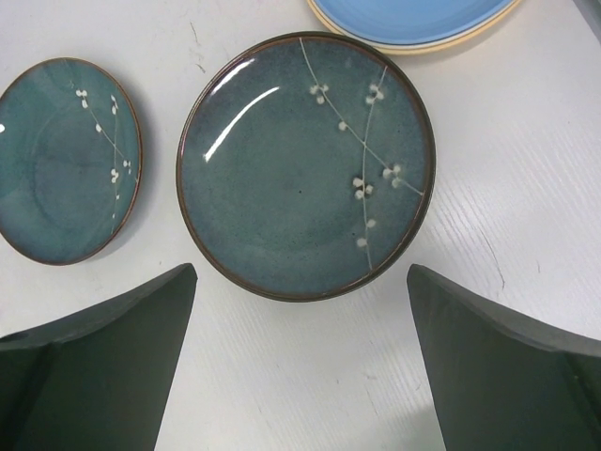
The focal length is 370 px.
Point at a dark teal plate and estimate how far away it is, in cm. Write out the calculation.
Position in the image: (305, 157)
Edge pixels: (305, 33), (305, 300)
Span in pixels = 300 - 33 = 267 px
Actual span ~ 21.8 cm
Depth = focal length * actual span / span in pixels = 370 * 21.8 / 267 = 30.2 cm
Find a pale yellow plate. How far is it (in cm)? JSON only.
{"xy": [435, 46], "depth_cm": 27.7}
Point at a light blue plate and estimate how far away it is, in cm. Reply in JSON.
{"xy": [392, 23], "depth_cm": 29.3}
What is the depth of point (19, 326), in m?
0.431
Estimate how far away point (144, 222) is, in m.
0.382
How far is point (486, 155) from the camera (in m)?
0.289
